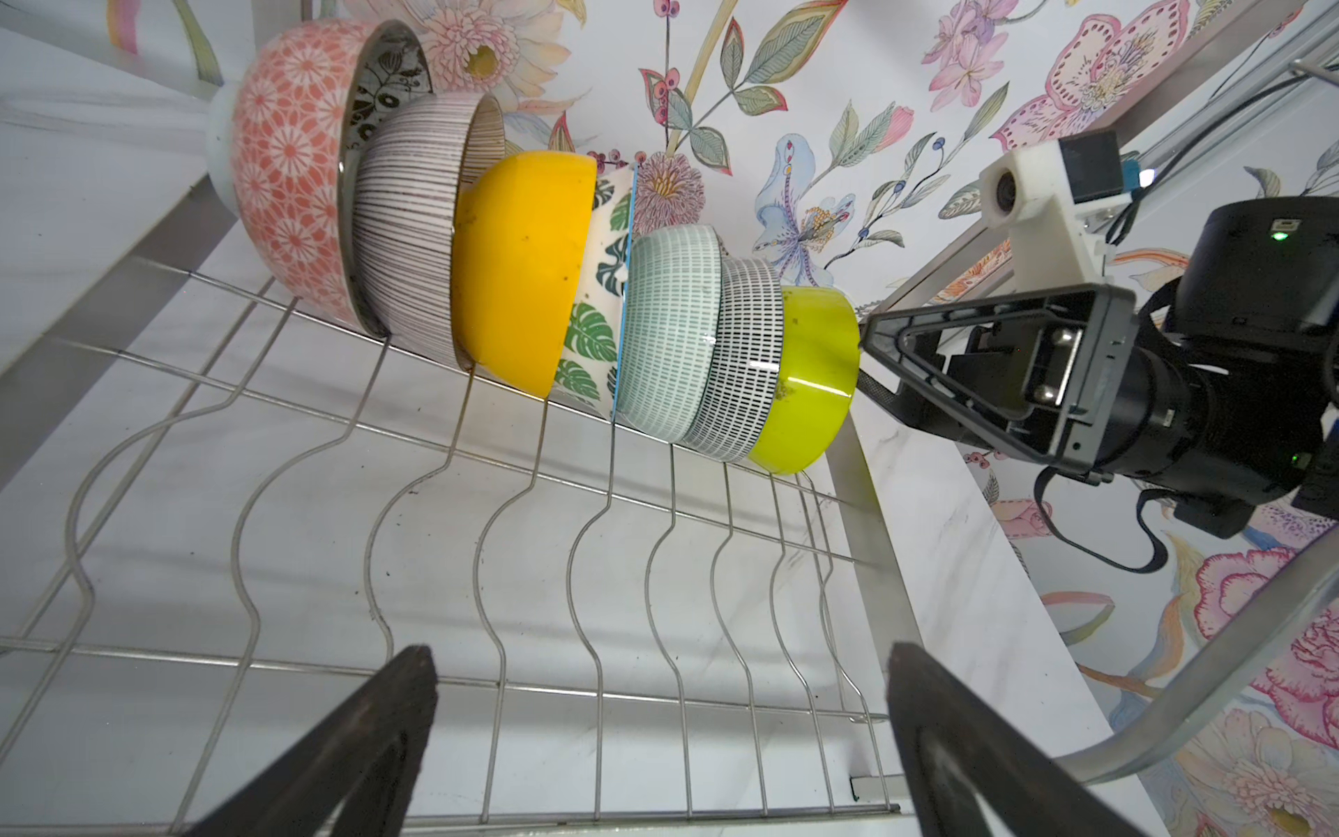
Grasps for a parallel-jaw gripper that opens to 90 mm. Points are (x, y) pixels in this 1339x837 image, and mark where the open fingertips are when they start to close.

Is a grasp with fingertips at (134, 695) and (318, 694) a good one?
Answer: Yes

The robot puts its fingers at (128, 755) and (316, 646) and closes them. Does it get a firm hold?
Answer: No

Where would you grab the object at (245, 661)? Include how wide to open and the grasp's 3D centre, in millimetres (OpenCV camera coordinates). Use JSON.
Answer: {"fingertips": [[181, 697], [278, 698]], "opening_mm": 26, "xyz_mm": [-145, 91, 157]}

